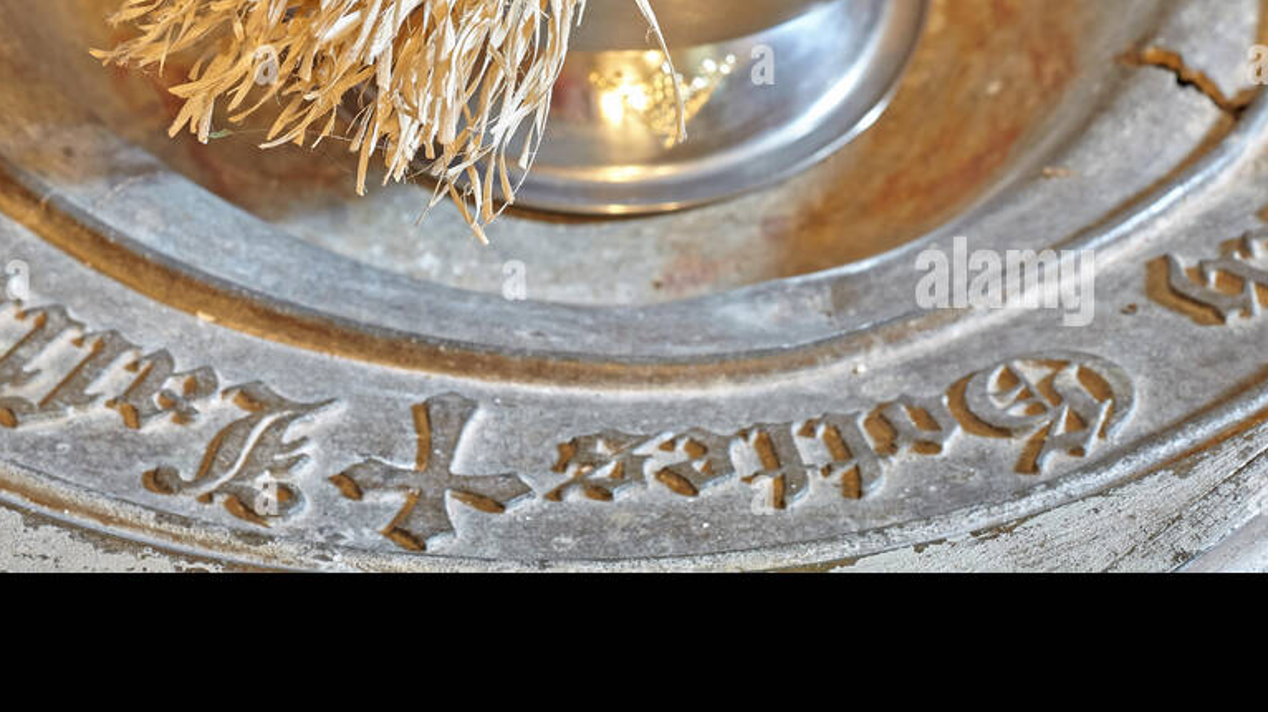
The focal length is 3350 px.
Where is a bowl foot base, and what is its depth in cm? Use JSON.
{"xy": [725, 106], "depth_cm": 58.7}
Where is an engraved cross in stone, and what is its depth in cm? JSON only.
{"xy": [432, 477], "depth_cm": 47.7}
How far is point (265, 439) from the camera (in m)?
0.48
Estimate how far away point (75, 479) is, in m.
0.47
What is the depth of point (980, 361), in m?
0.49
